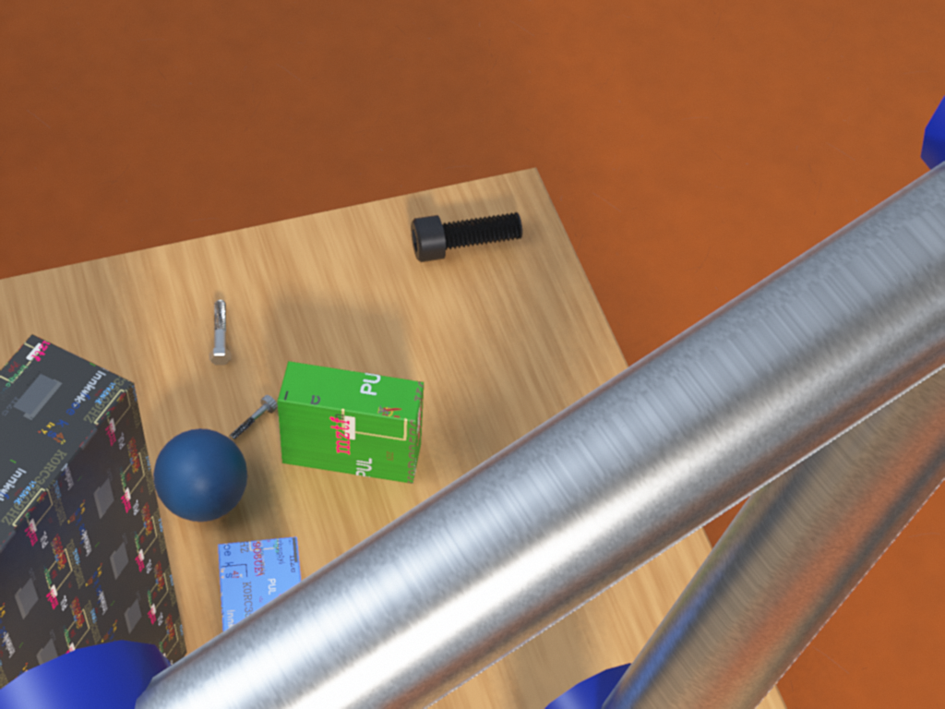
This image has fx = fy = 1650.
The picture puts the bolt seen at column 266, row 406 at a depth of 106.1cm.
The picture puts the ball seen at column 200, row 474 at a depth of 97.7cm.
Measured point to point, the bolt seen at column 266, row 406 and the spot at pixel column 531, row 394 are 17.4cm apart.
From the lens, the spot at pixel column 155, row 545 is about 84.9cm away.
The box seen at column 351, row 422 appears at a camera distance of 99.6cm.
